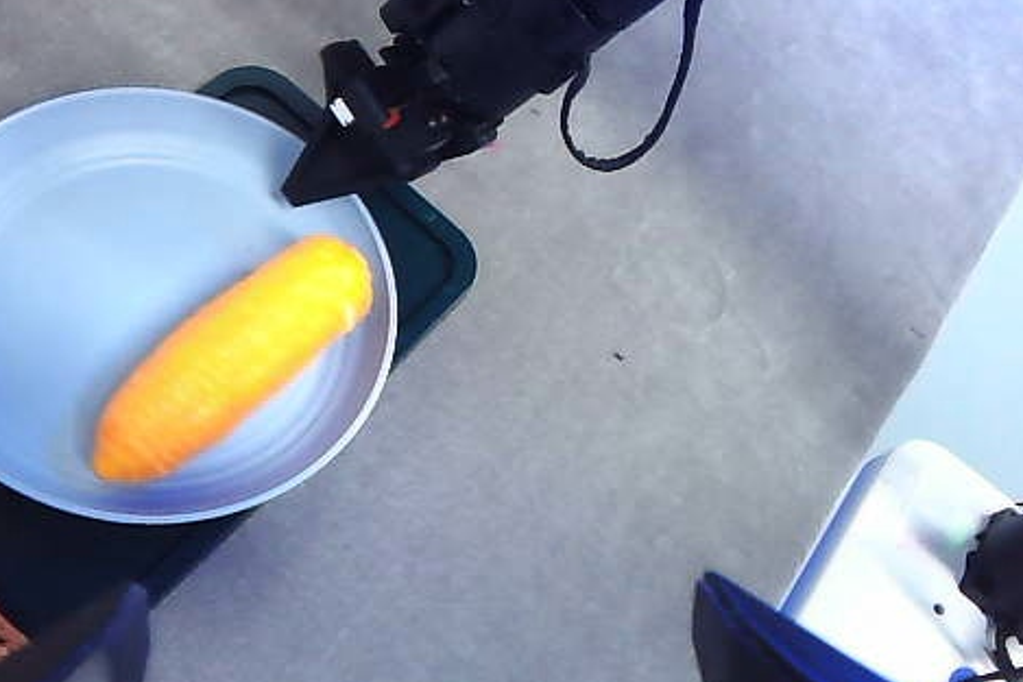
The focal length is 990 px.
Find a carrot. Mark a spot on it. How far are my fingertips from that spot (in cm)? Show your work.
Where the fingertips would meet: pixel (432, 605), depth ≈ 12.3 cm
Carrot: pixel (245, 345), depth ≈ 40.7 cm
Ahead = object depth - fingertip depth = 40.7 - 12.3 = 28.4 cm
Right of the fingertips ≈ -7.5 cm
Down from the fingertips ≈ -3.9 cm
Distance = sqrt(ahead^2 + right^2 + down^2) = sqrt(28.4^2 + (-7.5)^2 + (-3.9)^2) = 29.6 cm
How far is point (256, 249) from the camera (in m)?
0.46
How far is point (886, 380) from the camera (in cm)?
53.5
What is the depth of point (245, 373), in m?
0.40
